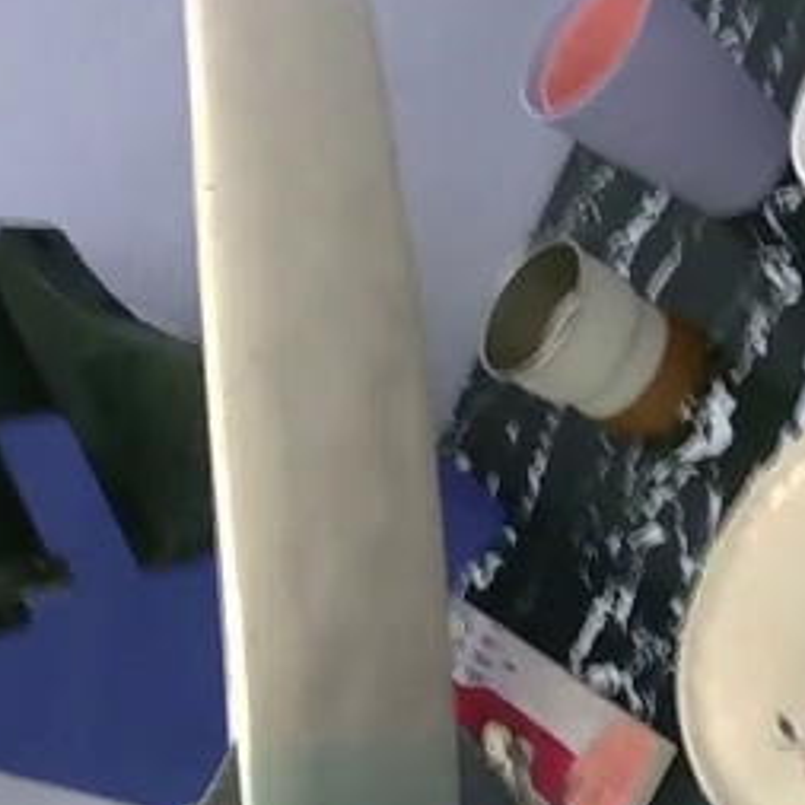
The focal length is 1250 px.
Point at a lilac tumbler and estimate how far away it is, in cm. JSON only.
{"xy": [634, 77], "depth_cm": 58.3}
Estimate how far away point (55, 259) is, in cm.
32.3
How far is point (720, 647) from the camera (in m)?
0.562
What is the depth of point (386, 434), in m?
0.085
